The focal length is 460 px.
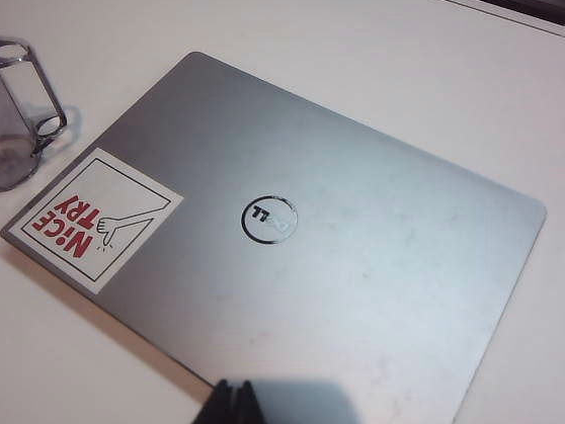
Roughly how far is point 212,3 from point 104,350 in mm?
369

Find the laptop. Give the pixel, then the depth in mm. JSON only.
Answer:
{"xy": [305, 232], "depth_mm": 323}

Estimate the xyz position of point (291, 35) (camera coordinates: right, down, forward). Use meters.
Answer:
(0.009, -0.175, 0.462)

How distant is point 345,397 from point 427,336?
0.206 ft

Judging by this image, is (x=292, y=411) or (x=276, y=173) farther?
(x=276, y=173)

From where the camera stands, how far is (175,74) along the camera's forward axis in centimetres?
41.0

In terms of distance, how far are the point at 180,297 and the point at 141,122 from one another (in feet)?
0.53

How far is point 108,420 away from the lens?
281mm

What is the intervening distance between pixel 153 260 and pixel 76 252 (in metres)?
0.06

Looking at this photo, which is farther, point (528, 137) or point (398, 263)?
point (528, 137)

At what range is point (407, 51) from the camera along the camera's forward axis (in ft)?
1.46

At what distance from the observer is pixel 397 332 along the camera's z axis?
0.28 meters

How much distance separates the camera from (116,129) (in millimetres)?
379

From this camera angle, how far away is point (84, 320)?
316 millimetres

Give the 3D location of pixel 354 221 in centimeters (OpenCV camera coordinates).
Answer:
(5.1, 0.6, 32.6)

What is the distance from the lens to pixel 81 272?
31.4 cm

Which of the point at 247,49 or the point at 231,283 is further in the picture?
the point at 247,49

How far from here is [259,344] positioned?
283 millimetres
